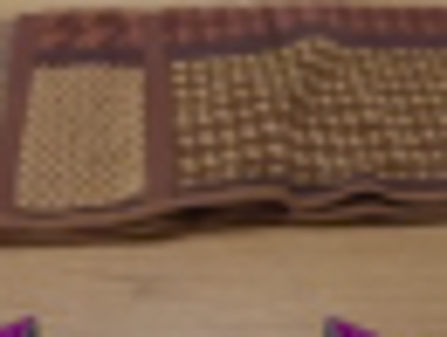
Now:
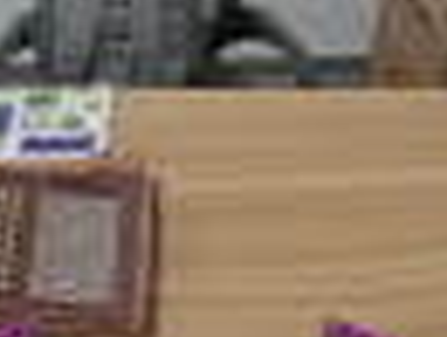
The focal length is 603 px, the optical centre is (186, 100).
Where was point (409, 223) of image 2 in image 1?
out of view
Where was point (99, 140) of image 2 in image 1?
out of view
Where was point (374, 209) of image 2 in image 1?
out of view
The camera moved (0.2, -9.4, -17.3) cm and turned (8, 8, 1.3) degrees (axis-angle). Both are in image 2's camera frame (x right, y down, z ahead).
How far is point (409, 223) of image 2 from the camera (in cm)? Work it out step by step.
Same point in image 1: out of view, so can't triangulate
Depth by eye ≈ 59.9 cm
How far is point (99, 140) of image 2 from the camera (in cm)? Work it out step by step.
Same point in image 1: out of view, so can't triangulate
Depth by eye ≈ 68.7 cm
